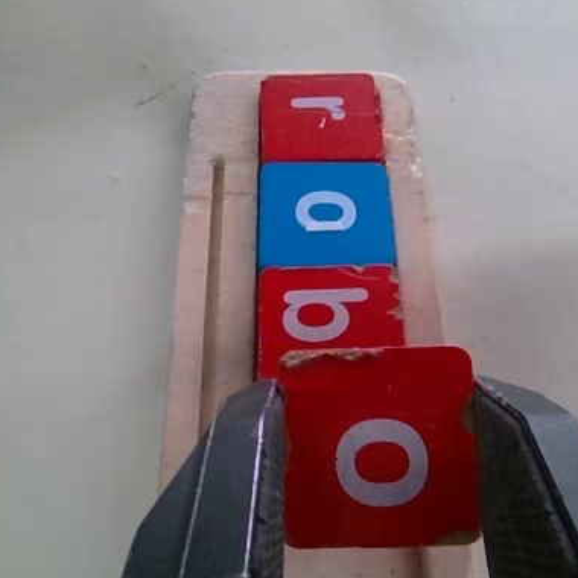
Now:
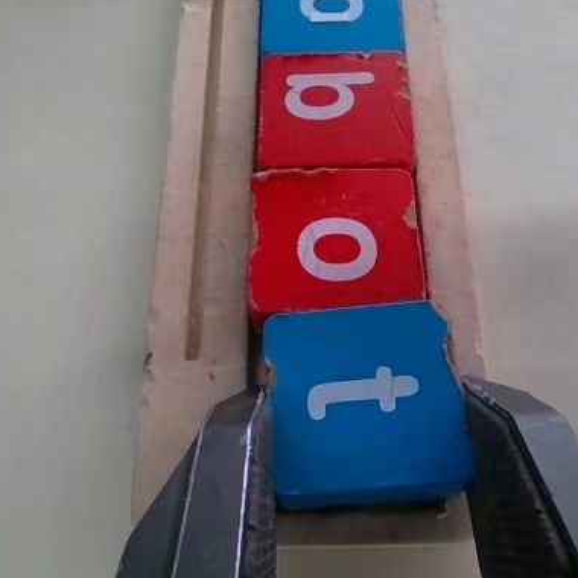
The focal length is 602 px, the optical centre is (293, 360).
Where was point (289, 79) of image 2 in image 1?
[287, 296]
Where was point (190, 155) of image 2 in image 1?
[193, 369]
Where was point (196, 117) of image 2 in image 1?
[198, 328]
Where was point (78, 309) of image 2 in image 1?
[87, 531]
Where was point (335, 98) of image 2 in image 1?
[331, 317]
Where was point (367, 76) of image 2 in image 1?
[361, 293]
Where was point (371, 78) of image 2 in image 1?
[365, 295]
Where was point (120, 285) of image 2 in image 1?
[128, 506]
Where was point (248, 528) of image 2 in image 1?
on the gripper
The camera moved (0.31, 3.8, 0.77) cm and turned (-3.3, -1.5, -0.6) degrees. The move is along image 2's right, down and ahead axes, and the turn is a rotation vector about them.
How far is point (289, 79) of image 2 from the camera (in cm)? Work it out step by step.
Match in image 1: (287, 296)
Lens distortion: small
With the camera's turn undone = (287, 296) rotated by (3.3, 1.5, 0.6) degrees = (304, 261)
Disparity in y = 261 - 79 = 182 px
Pixels from centre = 261 - 360 = -99 px
Depth = (focal length · move down - pixels from centre · move ahead) / disparity = (602 · 3.8 - (-99) · 0.77) / 182 = (2287.6 - (-76.23)) / 182 = 2363.83 / 182 = 13.0 cm
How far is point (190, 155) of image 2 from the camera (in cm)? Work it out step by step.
Match in image 1: (193, 369)
Lens distortion: small
With the camera's turn undone = (193, 369) rotated by (3.3, 1.5, 0.6) degrees = (209, 333)
Disparity in y = 333 - 155 = 178 px
Pixels from centre = 333 - 360 = -27 px
Depth = (focal length · move down - pixels from centre · move ahead) / disparity = (602 · 3.8 - (-27) · 0.77) / 178 = (2287.6 - (-20.79)) / 178 = 2308.39 / 178 = 13.0 cm
